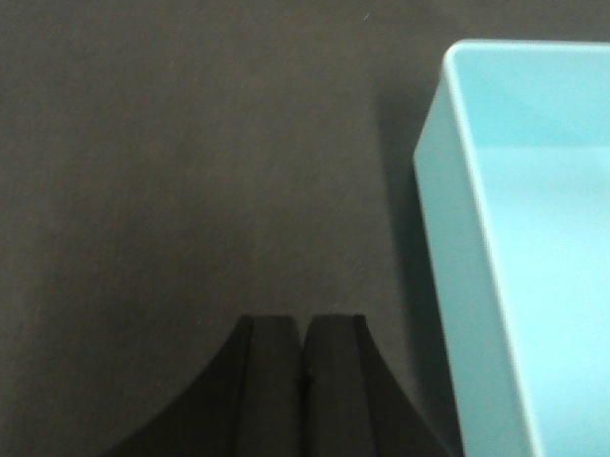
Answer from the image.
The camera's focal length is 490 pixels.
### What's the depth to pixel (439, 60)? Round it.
About 0.39 meters

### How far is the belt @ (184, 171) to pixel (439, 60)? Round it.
About 0.22 meters

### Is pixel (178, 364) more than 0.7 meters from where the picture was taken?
No

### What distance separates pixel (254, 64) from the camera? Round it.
About 0.36 meters

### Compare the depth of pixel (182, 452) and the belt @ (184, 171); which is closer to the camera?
Pixel (182, 452)

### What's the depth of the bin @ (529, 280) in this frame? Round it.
About 0.33 meters

